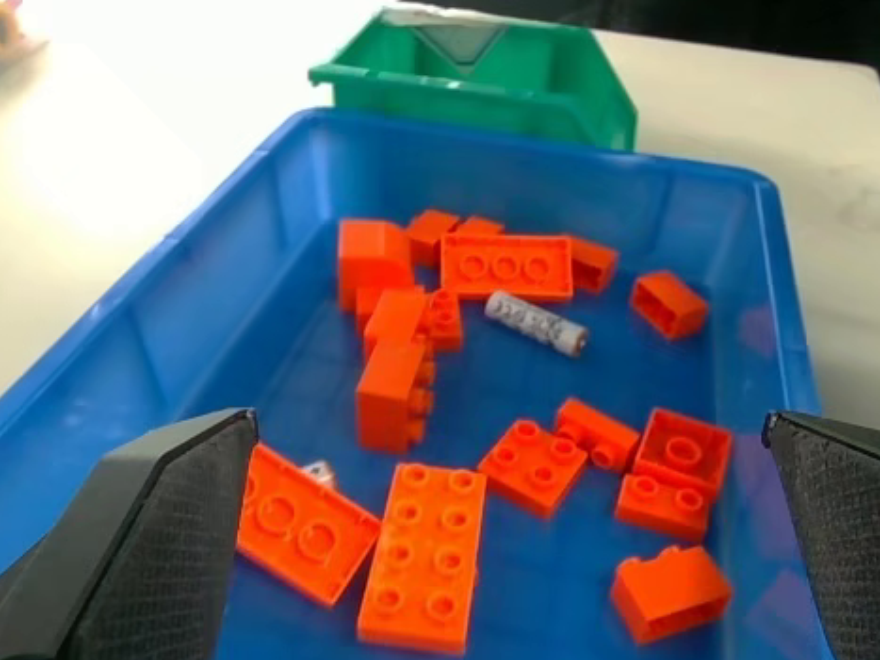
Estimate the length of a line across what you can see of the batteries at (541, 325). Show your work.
Real size: about 4.6 cm
Opposite edges: (487, 300), (584, 345)
Size in the image = sqrt((584 - 487)^2 + (345 - 300)^2) = 107 px
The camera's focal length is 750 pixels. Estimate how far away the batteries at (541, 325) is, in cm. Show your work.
Distance = focal length * real size / size in the image = 750 * 4.6 / 107 = 32.2 cm
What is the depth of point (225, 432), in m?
0.089
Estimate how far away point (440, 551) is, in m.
0.215
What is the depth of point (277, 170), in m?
0.332
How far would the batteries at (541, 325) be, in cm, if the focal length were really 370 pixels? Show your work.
Distance = focal length * real size / size in the image = 370 * 4.6 / 107 = 15.9 cm
